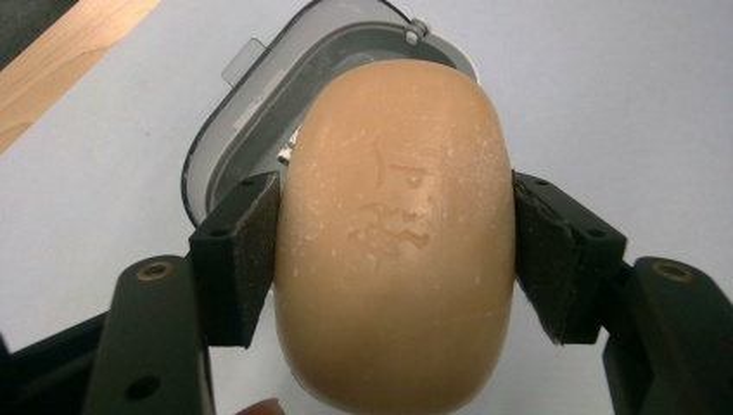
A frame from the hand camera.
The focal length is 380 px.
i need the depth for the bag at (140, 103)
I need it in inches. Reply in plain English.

I can't find the bag in this picture.

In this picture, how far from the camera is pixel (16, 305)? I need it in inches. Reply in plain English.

The camera is separated from pixel (16, 305) by 7.3 inches.

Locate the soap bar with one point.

(393, 234)

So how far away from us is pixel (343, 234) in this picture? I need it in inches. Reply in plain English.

The z-distance from the camera to pixel (343, 234) is 3.2 inches.

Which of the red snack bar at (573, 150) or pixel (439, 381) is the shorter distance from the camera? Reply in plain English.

This image doesn't seem to have a red snack bar in it.

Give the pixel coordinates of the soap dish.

(260, 111)

